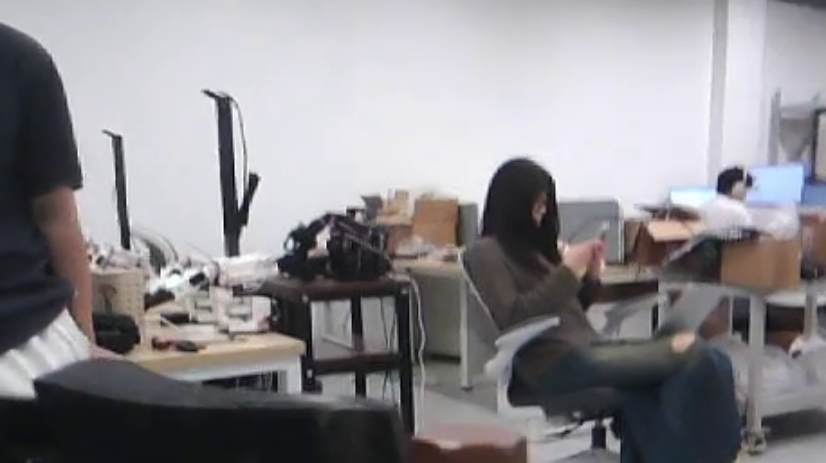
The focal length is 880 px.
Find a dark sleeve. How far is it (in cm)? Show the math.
Location: (49, 157)
Endpoints: (30, 51), (54, 190)
Size in the image = sqrt((54 - 30)**2 + (190 - 51)**2) = 141 px
Actual size ~ 21.6 cm
Depth = focal length * actual size / size in the image = 880 * 21.6 / 141 = 134.8 cm
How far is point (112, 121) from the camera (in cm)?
358.2
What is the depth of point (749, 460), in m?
3.34
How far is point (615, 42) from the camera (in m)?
4.73
